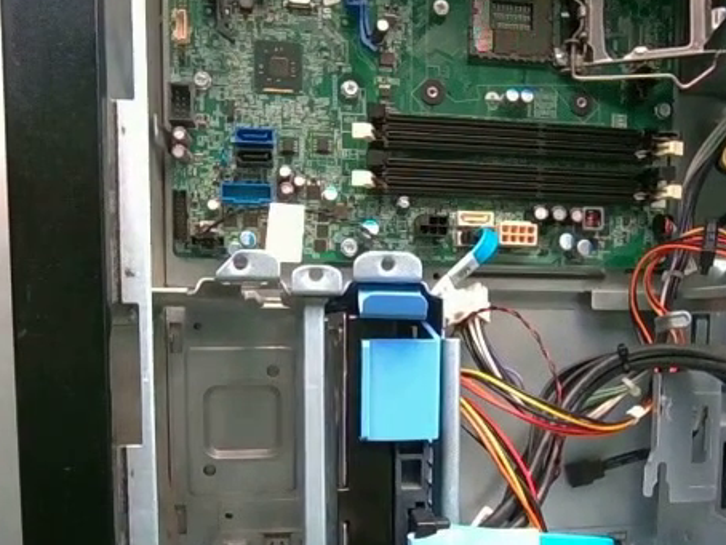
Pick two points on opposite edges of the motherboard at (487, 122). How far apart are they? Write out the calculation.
True size: about 24.0 cm
Endpoints: (170, 122), (669, 122)
Apparent size = 669 - 170 = 499 px
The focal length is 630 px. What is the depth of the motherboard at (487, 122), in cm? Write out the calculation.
Distance from the camera = focal length * true size / apparent size = 630 * 24.0 / 499 = 30.3 cm
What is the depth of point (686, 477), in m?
0.287
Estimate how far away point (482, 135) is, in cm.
29.8
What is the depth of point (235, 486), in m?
0.309
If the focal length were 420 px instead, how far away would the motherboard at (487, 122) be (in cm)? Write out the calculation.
Distance from the camera = focal length * true size / apparent size = 420 * 24.0 / 499 = 20.2 cm
